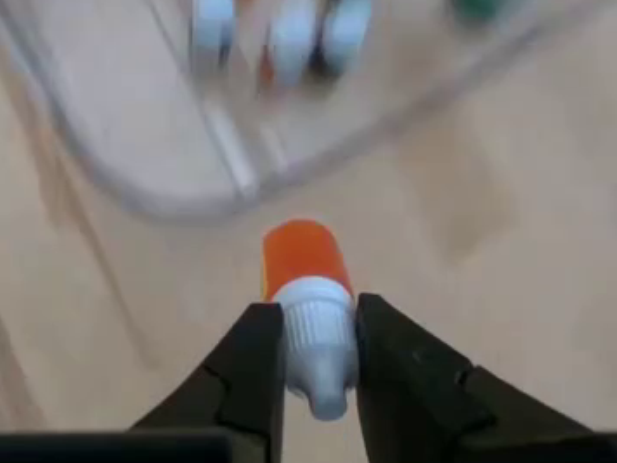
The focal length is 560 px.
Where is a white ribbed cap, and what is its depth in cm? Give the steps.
Pixel: (316, 299)
Edge pixels: (310, 276), (331, 420)
Span in pixels = √((331 − 310)² + (420 − 276)²) = 146 px
True span ≈ 2.6 cm
Distance from the camera = focal length × true span ÷ span in pixels = 560 × 2.6 ÷ 146 = 10.0 cm
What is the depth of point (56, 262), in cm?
23.5
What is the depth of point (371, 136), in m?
0.28
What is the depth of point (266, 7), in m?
0.28
